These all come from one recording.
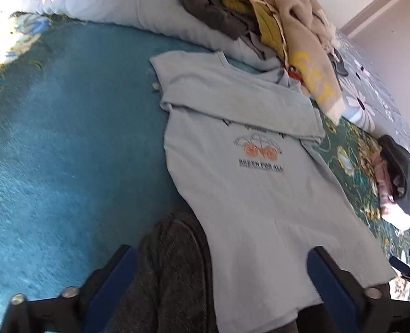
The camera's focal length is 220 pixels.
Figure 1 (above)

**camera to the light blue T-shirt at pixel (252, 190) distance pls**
0.330 m

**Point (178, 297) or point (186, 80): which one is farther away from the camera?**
point (186, 80)

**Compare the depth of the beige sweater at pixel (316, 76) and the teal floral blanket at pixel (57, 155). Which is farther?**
the beige sweater

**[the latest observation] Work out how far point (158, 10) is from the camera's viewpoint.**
0.370 m

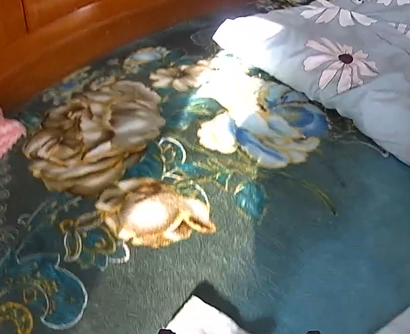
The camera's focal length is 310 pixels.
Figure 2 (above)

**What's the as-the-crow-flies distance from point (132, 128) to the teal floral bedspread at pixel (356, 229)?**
0.323 m

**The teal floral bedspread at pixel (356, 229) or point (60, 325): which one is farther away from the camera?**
the teal floral bedspread at pixel (356, 229)

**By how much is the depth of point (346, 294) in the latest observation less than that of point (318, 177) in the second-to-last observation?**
0.136 m

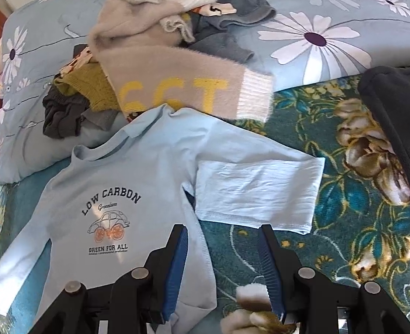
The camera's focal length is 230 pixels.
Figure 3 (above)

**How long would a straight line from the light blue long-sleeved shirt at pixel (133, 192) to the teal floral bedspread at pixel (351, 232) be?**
0.330 m

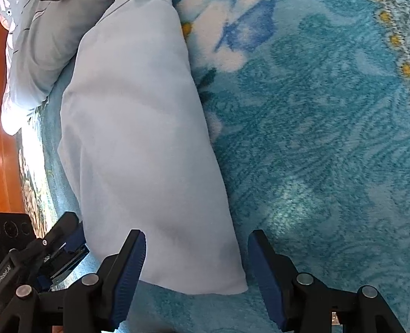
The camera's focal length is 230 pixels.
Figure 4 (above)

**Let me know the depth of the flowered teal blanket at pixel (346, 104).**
0.095 m

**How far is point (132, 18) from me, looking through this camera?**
0.142 m

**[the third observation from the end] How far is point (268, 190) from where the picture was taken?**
0.359 m

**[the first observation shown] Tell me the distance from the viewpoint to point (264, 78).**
0.457 m

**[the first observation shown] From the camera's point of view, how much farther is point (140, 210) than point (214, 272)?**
0.117 m

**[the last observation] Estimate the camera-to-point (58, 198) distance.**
0.380 m

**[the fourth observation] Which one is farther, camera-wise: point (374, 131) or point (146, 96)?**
point (146, 96)

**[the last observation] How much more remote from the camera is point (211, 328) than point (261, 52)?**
0.047 m

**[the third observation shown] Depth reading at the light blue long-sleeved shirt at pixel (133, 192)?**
0.363 m

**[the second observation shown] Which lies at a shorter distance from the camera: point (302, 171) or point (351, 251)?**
point (351, 251)

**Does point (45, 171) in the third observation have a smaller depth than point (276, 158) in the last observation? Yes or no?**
no

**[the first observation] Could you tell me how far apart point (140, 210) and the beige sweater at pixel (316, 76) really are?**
0.506 m

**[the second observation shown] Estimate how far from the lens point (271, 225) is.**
0.324 m

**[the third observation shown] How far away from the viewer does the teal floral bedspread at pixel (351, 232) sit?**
0.234 m

